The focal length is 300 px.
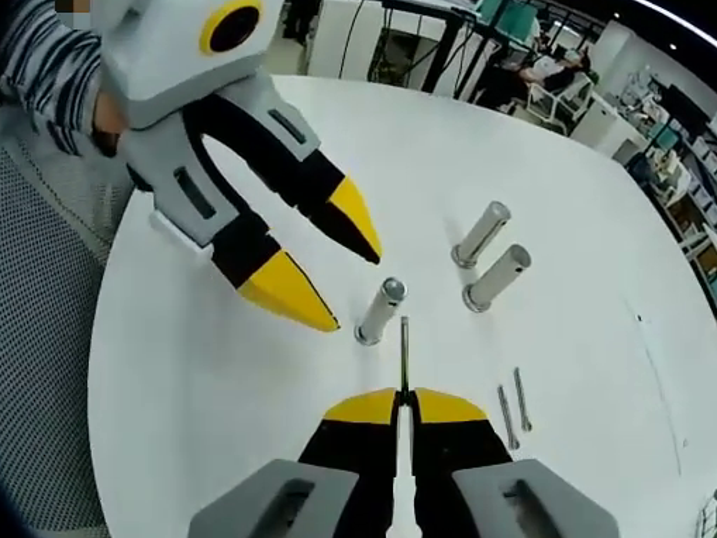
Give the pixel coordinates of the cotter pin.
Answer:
[406, 352]

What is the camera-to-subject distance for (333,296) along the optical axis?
21.0 centimetres

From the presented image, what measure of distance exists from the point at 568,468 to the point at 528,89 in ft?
8.001

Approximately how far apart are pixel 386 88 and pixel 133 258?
0.450 m

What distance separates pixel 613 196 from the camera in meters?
0.464

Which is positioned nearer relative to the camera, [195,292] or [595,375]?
[195,292]

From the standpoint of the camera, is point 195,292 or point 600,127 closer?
point 195,292

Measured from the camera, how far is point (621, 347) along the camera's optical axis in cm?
23.5

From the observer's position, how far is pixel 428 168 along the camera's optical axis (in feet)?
1.060

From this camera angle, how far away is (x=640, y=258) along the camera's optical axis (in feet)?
1.166

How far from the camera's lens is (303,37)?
2.515 m

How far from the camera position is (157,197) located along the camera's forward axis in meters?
0.095

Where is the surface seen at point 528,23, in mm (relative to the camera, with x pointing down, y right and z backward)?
(-1349, 889, -1005)

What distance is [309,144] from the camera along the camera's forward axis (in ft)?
0.470

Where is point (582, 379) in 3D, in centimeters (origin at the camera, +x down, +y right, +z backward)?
(10.6, 20.3, -20.5)

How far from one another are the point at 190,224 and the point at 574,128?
3.777 meters

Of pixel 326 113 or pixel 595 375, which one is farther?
pixel 326 113

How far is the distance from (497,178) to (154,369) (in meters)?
0.416
